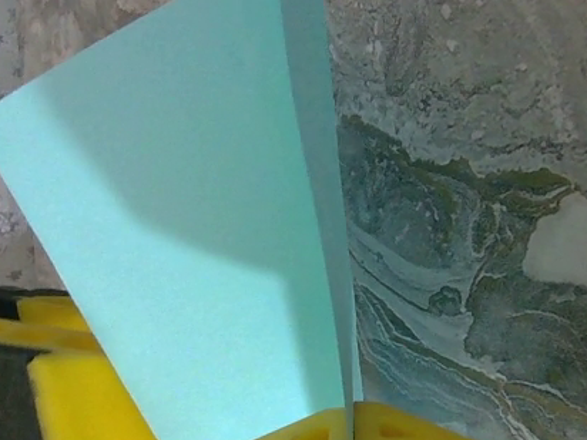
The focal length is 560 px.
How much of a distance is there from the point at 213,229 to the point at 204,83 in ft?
0.090

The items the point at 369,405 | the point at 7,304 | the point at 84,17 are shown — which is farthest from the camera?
the point at 84,17

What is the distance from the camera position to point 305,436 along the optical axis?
0.263 ft

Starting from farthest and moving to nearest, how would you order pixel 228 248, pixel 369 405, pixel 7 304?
pixel 7 304 > pixel 228 248 > pixel 369 405

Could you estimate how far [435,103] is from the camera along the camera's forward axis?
11.4 cm

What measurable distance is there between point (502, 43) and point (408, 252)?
0.050m

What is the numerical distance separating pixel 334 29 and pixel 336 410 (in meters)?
0.094

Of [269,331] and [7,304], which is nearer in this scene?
[269,331]

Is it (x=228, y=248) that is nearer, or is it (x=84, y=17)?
(x=228, y=248)

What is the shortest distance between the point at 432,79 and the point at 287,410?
0.077 metres

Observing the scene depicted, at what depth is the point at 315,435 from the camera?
3.18 inches

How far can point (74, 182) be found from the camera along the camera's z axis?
11.2cm

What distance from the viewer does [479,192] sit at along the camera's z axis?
0.107m

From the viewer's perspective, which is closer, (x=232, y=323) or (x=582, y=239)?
(x=582, y=239)

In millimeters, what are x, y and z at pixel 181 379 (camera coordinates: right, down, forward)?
(-23, 34, 120)

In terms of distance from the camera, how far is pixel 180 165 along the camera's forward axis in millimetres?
105

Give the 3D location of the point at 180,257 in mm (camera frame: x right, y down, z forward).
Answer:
(-22, 7, 111)

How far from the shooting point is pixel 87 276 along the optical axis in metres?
0.117

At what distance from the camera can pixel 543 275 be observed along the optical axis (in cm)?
9.7

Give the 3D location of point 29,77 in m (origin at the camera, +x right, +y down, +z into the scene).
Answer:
(-0.216, -0.117, 0.479)

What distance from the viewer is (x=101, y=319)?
11.9cm

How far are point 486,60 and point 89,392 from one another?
4.08 inches
